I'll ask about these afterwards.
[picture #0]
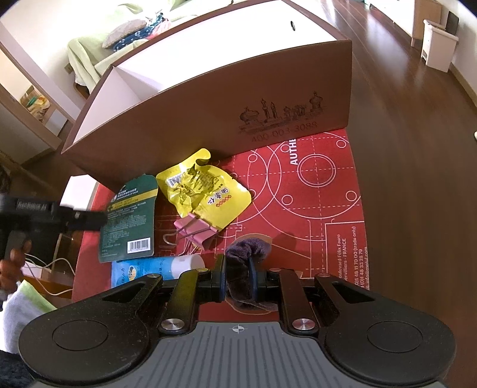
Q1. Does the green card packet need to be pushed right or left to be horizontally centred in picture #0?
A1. right

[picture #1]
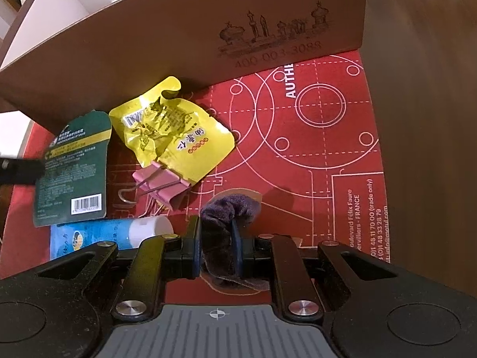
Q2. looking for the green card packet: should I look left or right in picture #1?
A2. left

